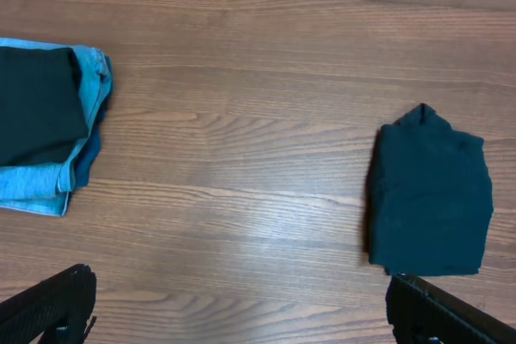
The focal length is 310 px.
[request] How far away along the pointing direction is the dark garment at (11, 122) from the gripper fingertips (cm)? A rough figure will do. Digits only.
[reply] 31
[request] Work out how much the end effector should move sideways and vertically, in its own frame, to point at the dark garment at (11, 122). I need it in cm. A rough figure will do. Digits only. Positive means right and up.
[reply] (-30, -4)
